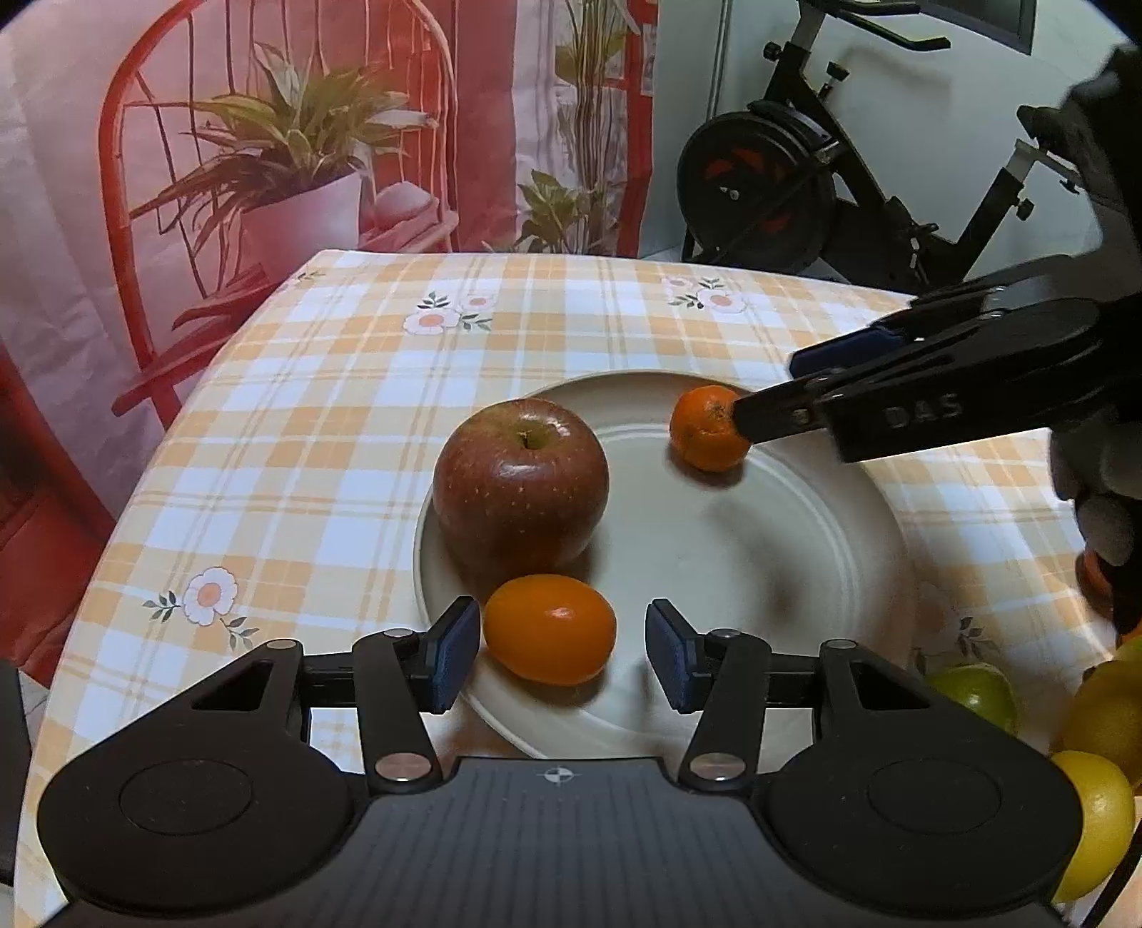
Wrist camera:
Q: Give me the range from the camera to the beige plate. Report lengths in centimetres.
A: 21.6
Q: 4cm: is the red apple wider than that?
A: yes
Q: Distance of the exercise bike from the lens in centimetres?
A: 117.1
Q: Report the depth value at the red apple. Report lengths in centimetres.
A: 16.9
